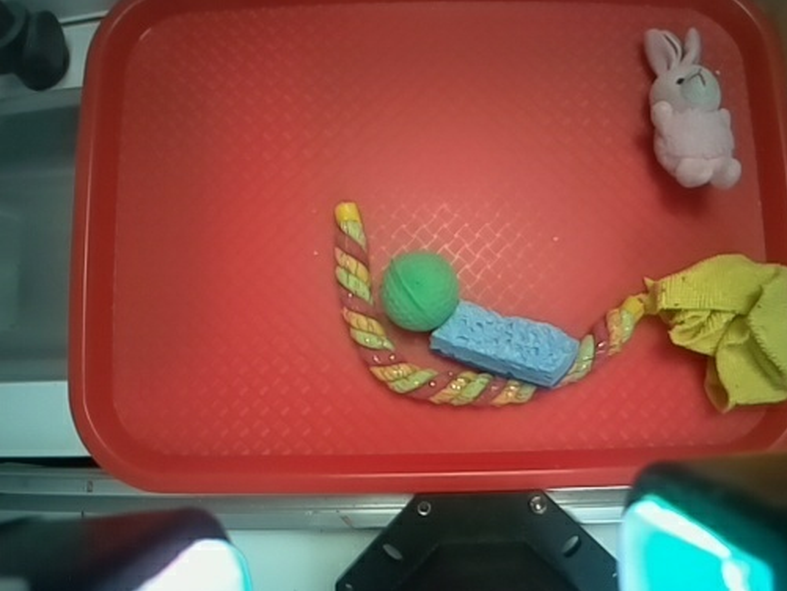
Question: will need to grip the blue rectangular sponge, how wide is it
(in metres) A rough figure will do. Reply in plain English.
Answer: Edge to edge, the blue rectangular sponge spans 0.03 metres.

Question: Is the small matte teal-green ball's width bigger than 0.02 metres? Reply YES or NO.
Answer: YES

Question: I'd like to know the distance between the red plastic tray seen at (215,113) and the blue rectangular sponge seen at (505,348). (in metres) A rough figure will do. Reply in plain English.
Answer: The estimated distance from the blue rectangular sponge to the red plastic tray is 0.21 metres.

